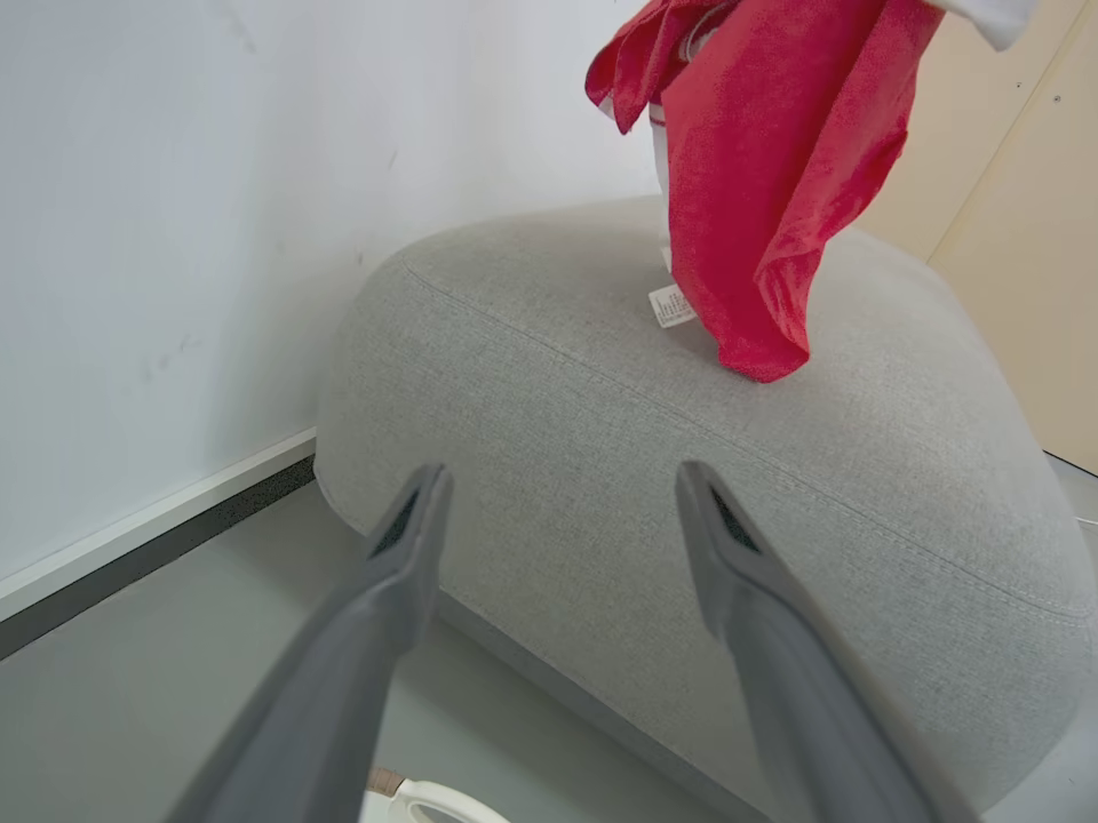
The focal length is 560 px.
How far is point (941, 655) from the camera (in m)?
0.293
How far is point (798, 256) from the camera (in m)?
0.295
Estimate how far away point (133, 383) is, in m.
0.403
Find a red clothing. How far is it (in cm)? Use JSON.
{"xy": [778, 194], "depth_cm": 28.9}
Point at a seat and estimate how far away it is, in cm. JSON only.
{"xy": [619, 456], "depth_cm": 34.2}
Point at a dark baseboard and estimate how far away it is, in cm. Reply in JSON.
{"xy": [53, 612], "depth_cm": 42.0}
